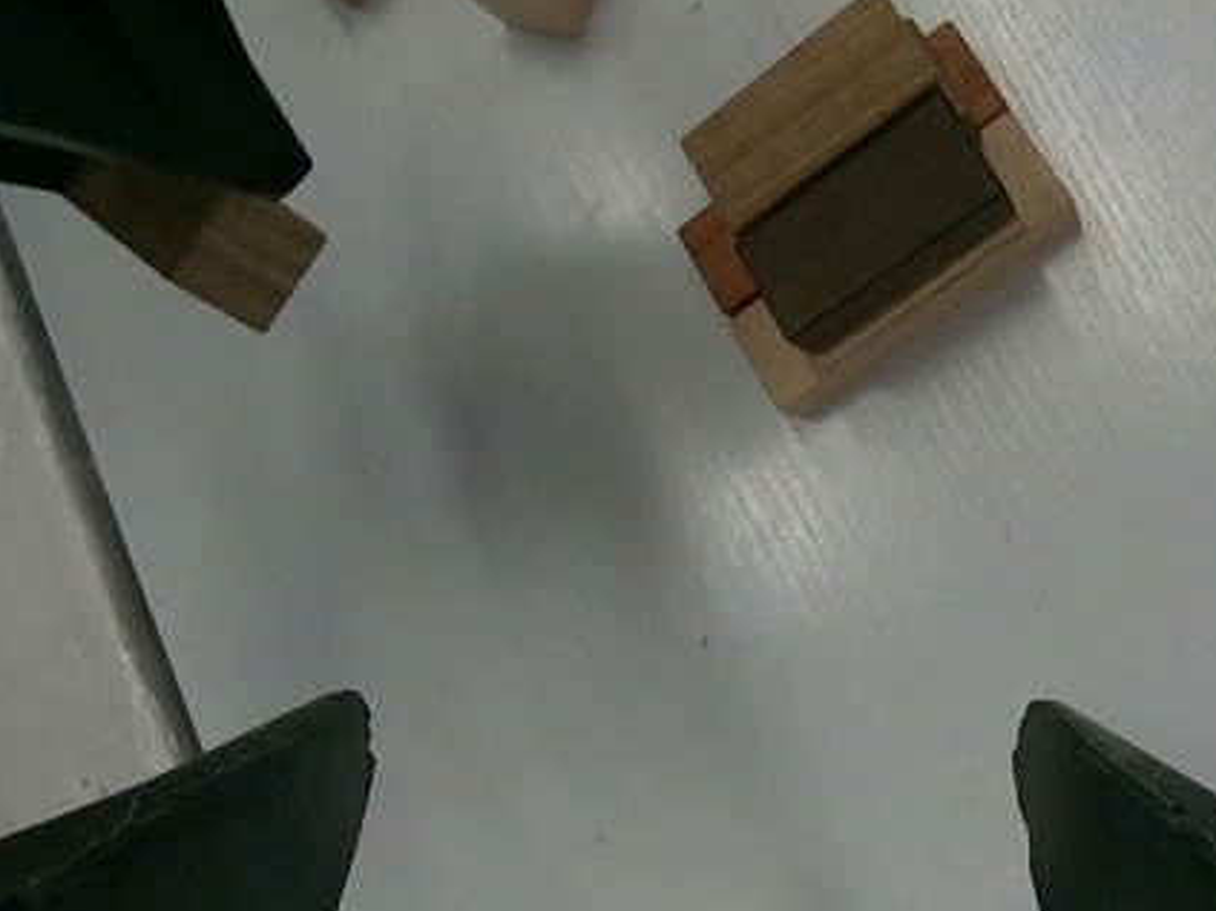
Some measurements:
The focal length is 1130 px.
The real-world width of the dark brown wood block at (x=915, y=199) is close to 34 mm.
The 3D distance between the dark brown wood block at (x=915, y=199) and the light tan wood block at (x=863, y=64) comes to 35 mm.
At full length, the dark brown wood block at (x=915, y=199) measures close to 58 mm.
